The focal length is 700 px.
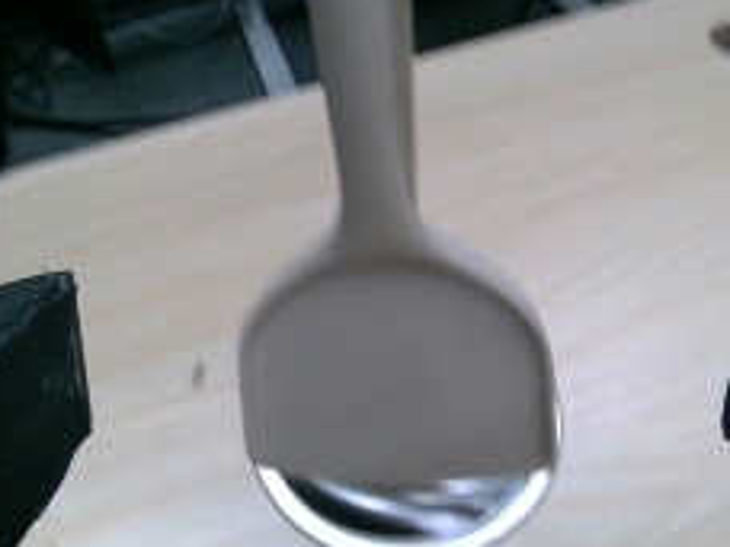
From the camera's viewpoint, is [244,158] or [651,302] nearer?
[651,302]

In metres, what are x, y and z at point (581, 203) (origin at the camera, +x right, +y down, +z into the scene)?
(0.129, -0.042, 0.417)

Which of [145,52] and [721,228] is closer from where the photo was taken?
[721,228]

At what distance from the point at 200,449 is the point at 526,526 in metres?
0.155

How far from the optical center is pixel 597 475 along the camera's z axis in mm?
308

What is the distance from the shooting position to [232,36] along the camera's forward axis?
171.8cm

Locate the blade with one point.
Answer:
(401,350)

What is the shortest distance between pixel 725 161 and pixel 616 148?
0.064m

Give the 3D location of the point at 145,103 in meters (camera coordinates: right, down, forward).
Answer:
(-0.491, -0.379, 1.567)

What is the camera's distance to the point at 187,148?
481 mm

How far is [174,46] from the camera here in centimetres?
171.6

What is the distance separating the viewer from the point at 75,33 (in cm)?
153.4

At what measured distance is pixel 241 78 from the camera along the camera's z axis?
1.601 meters

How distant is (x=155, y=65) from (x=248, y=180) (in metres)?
1.355

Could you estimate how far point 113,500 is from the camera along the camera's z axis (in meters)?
0.316

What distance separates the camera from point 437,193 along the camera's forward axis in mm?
433

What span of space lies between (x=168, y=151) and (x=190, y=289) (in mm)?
130

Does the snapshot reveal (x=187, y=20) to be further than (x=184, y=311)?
Yes
